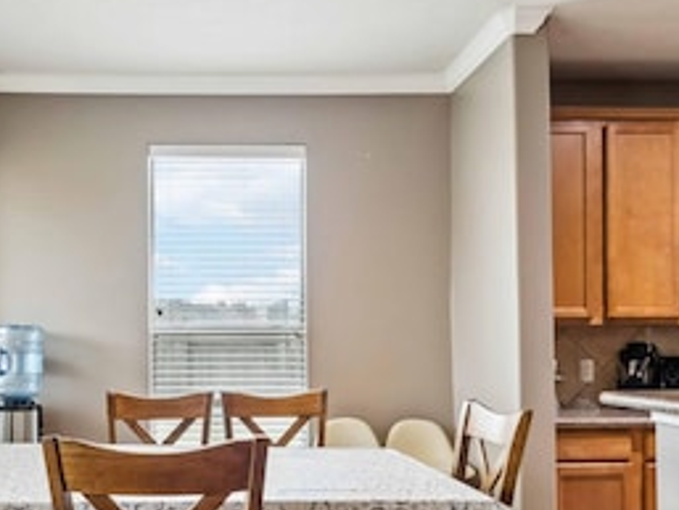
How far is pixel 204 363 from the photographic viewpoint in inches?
165

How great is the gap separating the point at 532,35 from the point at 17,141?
266 centimetres

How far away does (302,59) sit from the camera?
4.12 metres

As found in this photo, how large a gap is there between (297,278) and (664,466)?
7.29 ft

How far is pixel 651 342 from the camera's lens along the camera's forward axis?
441 centimetres

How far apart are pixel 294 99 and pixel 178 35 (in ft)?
2.95

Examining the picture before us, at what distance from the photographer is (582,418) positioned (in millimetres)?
3746

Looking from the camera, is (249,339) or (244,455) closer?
(244,455)

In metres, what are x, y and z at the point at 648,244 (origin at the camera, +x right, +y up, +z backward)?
(1.51, 0.02, -4.15)

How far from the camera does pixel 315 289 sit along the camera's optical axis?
4.33 metres

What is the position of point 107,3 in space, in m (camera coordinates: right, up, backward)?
(-1.02, 1.07, -3.32)

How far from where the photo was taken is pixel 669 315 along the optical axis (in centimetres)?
413

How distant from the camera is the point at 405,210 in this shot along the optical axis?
176 inches

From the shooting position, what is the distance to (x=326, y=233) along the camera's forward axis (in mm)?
4377

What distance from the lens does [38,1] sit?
128 inches

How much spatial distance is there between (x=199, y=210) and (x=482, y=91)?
5.21 feet

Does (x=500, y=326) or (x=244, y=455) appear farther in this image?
(x=500, y=326)

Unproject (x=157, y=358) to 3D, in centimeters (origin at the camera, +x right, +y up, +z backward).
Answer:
(-104, -58, -413)

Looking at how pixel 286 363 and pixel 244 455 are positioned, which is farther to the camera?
pixel 286 363

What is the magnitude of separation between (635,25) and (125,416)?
2.96 m

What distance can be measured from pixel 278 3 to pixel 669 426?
2.28m
